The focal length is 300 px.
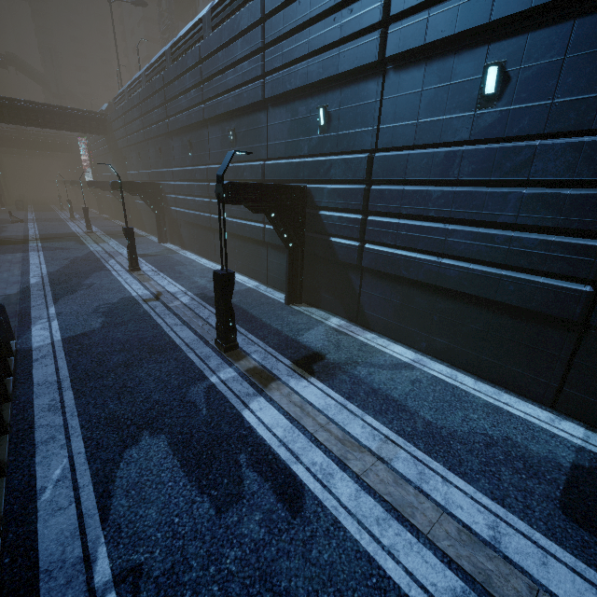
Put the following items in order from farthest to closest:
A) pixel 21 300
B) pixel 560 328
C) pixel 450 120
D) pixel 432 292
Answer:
pixel 21 300 → pixel 432 292 → pixel 450 120 → pixel 560 328

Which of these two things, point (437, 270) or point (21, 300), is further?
point (21, 300)

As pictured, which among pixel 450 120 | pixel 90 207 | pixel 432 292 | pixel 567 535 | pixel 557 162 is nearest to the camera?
pixel 567 535

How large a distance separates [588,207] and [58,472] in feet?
36.2

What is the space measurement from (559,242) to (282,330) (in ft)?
25.8

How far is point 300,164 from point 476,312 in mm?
8228

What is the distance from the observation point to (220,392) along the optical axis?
737cm

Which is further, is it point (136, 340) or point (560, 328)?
point (136, 340)

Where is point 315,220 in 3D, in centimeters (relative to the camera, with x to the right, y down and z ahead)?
(68, -306, 1173)

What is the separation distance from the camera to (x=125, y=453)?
5586 millimetres

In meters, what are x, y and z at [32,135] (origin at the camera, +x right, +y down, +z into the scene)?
(-48.96, -29.92, 54.88)

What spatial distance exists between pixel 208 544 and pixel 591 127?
9.87 meters

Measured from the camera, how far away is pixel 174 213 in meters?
23.4

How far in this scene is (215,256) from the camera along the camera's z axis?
19.8 meters

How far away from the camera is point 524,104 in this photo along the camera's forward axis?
6.49 m

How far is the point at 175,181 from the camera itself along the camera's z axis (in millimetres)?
22578

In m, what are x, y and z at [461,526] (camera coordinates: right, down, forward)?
(2.49, 3.48, 4.56)

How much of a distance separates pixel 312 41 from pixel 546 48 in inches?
284

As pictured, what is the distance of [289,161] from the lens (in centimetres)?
1223

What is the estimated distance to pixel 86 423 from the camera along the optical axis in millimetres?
6242

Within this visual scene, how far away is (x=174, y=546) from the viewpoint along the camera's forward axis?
13.7ft

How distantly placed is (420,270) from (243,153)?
5.94m

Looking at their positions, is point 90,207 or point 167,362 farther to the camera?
point 90,207
